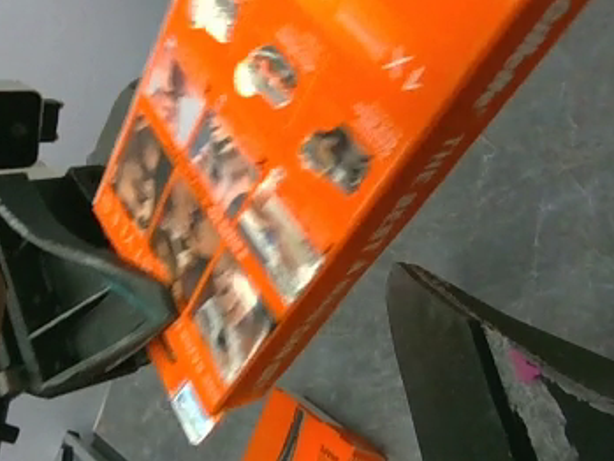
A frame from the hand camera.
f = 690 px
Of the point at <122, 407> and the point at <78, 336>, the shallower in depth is the point at <78, 336>.
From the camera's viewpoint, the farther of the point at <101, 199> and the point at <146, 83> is the point at <101, 199>.
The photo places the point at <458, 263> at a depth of 16.5 inches.
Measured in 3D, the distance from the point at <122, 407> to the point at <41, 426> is 6.3 inches.
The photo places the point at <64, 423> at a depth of 32.9 inches.
